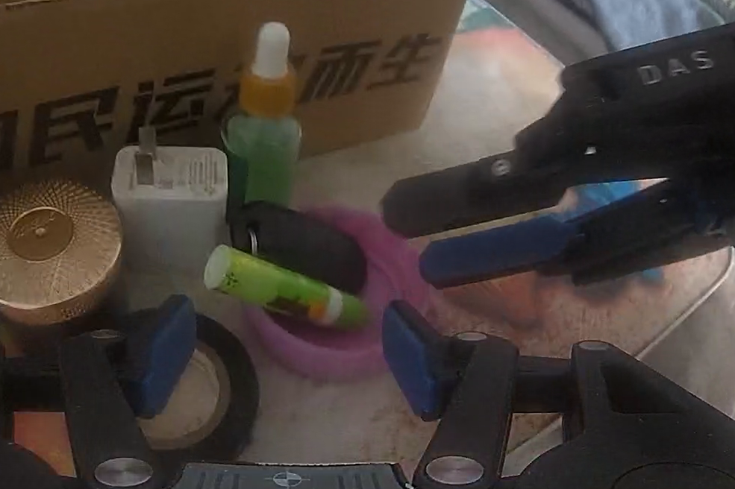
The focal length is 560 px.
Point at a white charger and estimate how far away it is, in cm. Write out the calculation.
Position in the image: (171, 191)
Edge pixels: (115, 202), (225, 202)
Span in pixels = 225 − 115 = 110 px
True span ≈ 3.9 cm
Depth = focal length × true span / span in pixels = 560 × 3.9 / 110 = 19.9 cm
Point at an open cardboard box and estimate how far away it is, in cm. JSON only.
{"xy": [169, 16], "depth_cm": 18.3}
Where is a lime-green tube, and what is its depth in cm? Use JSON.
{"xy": [283, 288], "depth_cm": 18.3}
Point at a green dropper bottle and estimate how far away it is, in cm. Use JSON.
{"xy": [263, 127], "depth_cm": 20.4}
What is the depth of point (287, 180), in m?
0.224
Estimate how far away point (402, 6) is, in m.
0.232
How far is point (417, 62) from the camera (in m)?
0.266
